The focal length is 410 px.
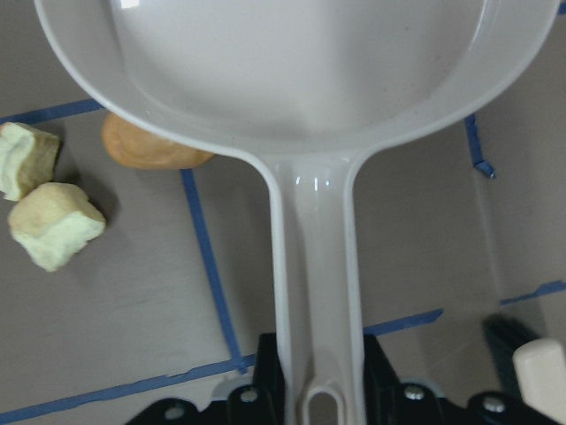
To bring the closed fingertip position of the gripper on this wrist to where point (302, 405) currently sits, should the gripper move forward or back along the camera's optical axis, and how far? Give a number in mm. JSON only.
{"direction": "back", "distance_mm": 24}

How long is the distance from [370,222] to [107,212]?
0.222 m

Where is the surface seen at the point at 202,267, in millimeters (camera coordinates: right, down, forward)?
(-71, 46, 349)

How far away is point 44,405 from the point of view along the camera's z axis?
35.1 centimetres

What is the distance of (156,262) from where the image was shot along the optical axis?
0.347 m

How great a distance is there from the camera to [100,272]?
0.346 metres

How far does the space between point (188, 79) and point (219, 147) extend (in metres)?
0.063

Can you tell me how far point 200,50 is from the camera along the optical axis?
0.202 meters

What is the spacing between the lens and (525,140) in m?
0.353

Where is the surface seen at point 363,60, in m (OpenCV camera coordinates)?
(0.039, -0.075, 0.202)

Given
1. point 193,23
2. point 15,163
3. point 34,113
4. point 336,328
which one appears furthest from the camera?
point 34,113

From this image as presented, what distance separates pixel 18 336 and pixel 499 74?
1.293 feet

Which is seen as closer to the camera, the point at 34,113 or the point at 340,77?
the point at 340,77

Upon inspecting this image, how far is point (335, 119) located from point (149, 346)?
0.858 ft

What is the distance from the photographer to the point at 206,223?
34.7cm

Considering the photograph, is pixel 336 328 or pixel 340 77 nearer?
pixel 336 328

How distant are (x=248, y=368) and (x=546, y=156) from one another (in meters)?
0.318

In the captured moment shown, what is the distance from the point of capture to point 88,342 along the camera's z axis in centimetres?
34.9

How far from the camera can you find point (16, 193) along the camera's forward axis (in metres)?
0.304

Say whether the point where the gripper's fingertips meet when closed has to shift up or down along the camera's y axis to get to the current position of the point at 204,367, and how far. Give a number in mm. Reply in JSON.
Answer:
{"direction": "down", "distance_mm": 75}

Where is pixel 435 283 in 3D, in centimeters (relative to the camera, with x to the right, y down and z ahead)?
(13.1, 6.1, 35.9)

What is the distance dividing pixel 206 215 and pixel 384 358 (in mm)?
237

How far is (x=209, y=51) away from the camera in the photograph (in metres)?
0.202

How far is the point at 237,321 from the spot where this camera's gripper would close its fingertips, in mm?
204

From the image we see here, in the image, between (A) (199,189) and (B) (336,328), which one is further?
(A) (199,189)

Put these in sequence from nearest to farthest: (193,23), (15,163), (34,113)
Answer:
(193,23) → (15,163) → (34,113)

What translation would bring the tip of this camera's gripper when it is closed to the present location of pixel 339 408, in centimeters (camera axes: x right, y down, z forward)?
(0.5, 0.7, -2.5)
